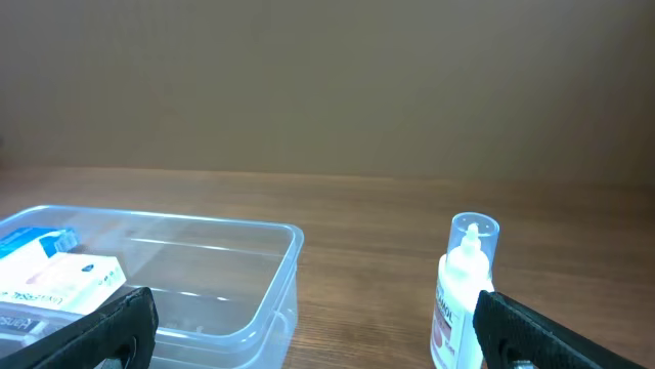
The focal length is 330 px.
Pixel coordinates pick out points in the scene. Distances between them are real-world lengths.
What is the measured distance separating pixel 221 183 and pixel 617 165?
688 millimetres

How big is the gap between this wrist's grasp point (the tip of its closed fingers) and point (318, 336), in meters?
0.24

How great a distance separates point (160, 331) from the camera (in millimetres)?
196

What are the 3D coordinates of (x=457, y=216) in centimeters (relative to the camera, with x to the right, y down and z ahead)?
(9.3, 2.3, 23.0)

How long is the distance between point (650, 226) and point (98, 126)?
3.159 ft

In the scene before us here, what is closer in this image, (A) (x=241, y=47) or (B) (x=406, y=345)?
(B) (x=406, y=345)

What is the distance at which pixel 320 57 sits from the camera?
553 mm

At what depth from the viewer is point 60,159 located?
0.75m

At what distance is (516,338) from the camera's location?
7.7cm

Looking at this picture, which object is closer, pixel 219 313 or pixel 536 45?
pixel 219 313

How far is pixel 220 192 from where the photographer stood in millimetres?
600

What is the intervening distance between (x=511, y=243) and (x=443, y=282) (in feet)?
0.79

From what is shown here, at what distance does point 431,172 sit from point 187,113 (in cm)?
47.7

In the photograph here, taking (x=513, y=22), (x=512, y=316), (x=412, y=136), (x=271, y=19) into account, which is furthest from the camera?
(x=412, y=136)

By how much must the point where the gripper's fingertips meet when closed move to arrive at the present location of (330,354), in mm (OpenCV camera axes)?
(5, 115, 196)

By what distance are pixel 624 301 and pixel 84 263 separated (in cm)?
55.6

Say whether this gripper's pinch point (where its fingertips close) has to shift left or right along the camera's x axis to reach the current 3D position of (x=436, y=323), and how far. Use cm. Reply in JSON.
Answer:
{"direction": "right", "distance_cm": 8.8}

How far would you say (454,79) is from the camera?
0.53 m

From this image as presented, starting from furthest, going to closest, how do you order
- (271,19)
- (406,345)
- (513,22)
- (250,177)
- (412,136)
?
(250,177) → (412,136) → (271,19) → (513,22) → (406,345)

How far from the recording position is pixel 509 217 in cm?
47.8

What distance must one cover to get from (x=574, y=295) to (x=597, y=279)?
0.05 meters

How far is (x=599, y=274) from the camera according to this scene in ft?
1.20

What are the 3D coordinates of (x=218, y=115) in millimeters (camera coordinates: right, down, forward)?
(-202, -129, 632)

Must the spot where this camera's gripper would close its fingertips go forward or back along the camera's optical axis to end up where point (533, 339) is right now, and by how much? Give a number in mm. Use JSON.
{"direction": "back", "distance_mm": 24}

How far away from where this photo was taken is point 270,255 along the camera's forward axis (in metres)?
0.31

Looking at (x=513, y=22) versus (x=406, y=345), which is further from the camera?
(x=513, y=22)

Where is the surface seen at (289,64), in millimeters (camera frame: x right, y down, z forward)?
(-60, -203, 566)
